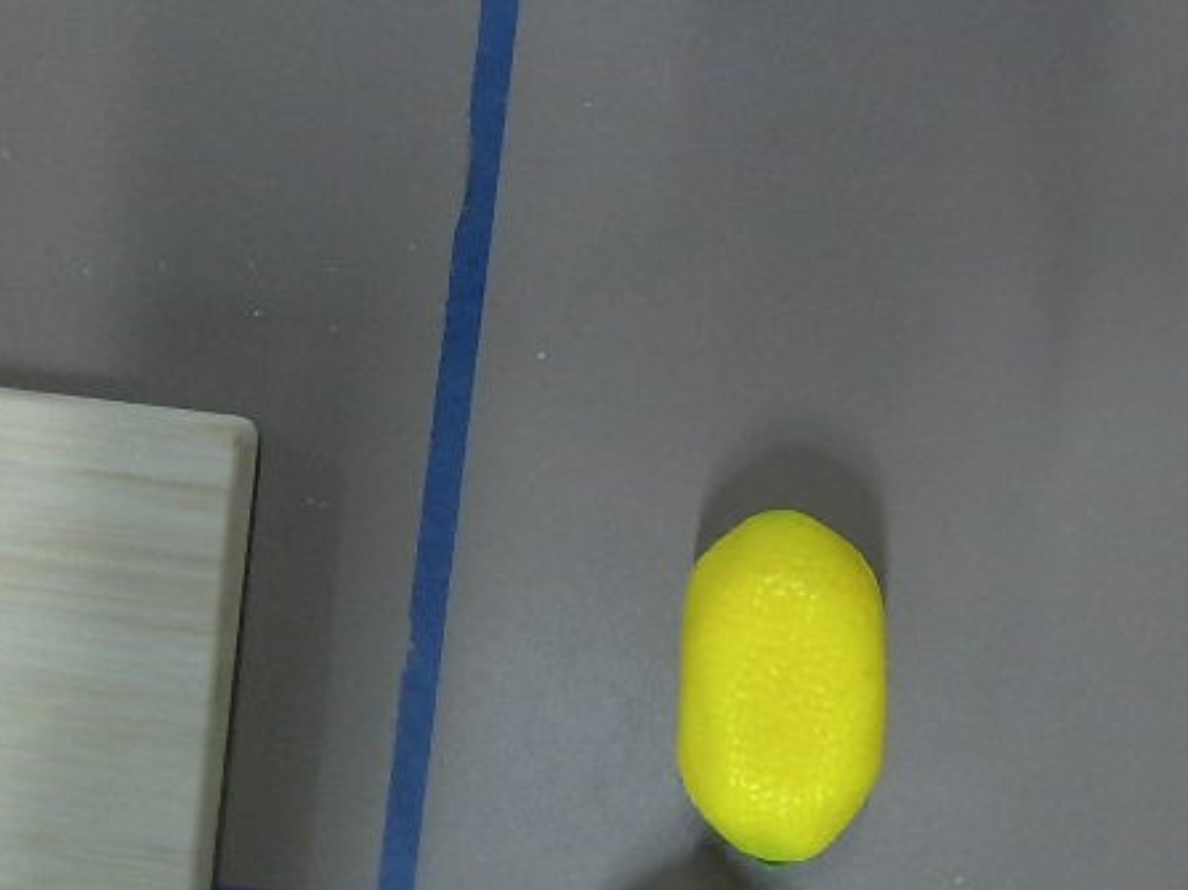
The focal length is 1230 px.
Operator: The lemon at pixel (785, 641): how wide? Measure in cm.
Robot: Approx. 4.8 cm
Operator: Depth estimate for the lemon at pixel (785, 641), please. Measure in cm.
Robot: Approx. 29.1 cm
